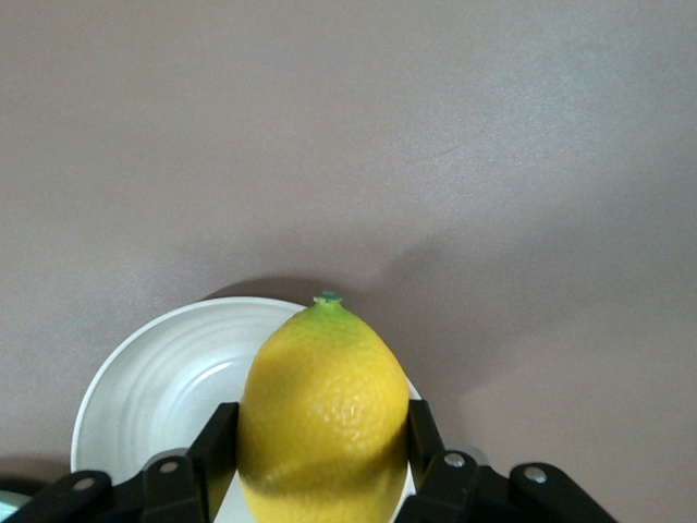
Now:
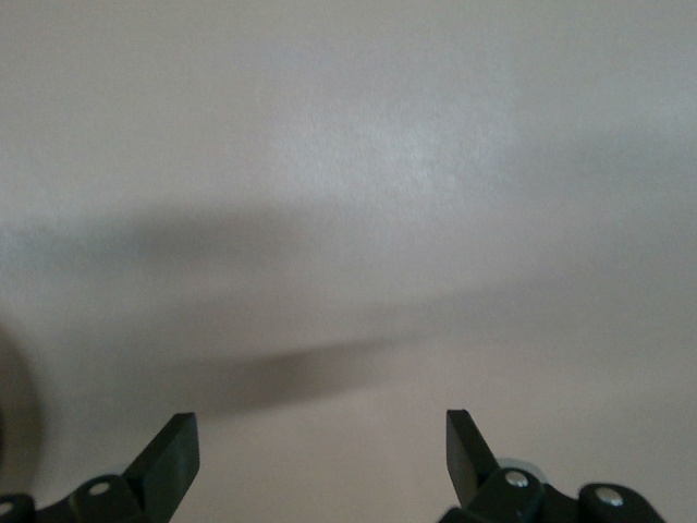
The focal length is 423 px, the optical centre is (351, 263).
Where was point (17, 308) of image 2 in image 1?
[421, 294]
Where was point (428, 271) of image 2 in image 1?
out of view
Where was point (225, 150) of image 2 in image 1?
[596, 68]
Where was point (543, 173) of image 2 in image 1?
out of view
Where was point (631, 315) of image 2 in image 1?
out of view
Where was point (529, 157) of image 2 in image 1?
out of view
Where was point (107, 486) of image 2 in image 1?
on the gripper
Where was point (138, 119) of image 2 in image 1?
[500, 66]
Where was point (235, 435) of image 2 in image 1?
[667, 380]
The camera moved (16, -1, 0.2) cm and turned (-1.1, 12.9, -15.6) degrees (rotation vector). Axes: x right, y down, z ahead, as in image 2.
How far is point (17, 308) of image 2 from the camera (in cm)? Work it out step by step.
Match in image 1: (421, 294)
Lens distortion: small
Corrected for the turn = (421, 294) rotated by (1.1, -12.9, 15.6) degrees = (317, 290)
Disparity in x = 317 - 17 = 300 px
Pixels from centre = 317 - 351 = -34 px
Depth = (focal length × move right - pixels from centre × move ahead) / disparity = (423 × 16 - (-34) × 0.2) / 300 = (6768 - (-6.8)) / 300 = 6774.8 / 300 = 22.6 cm
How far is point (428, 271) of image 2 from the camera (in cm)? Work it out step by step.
Match in image 1: out of view, so can't triangulate
Depth ≈ 24.8 cm
